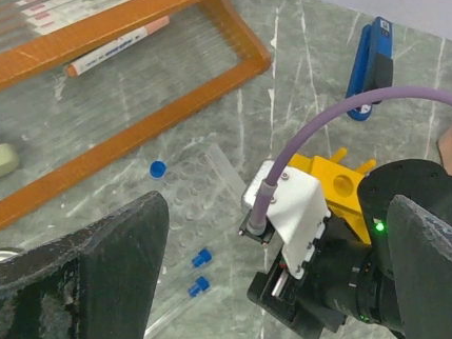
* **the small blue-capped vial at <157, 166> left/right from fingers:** left 4 inches
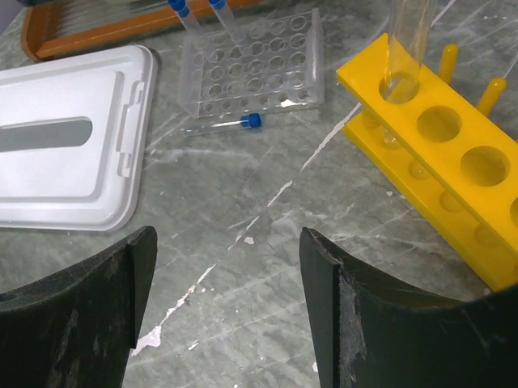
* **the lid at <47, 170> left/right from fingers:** left 8 inches
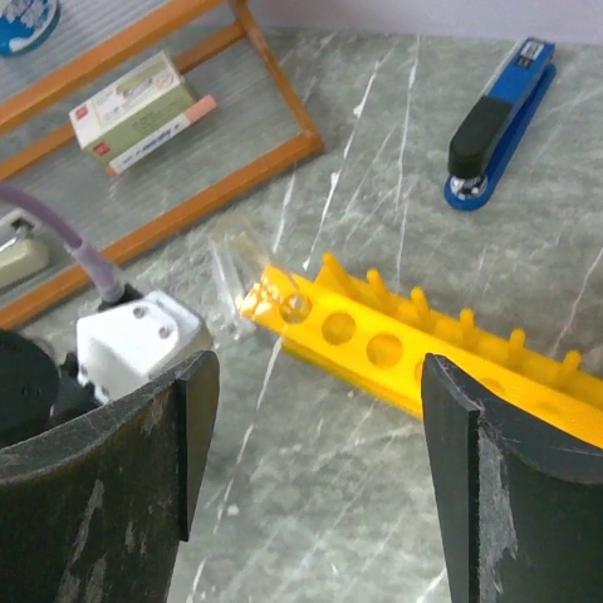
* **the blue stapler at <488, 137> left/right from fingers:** right 4 inches
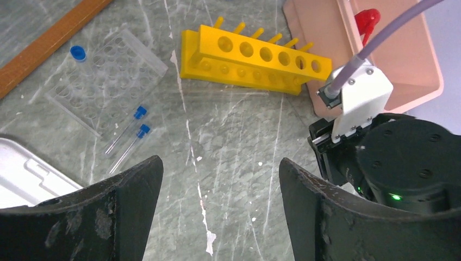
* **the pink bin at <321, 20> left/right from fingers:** right 6 inches
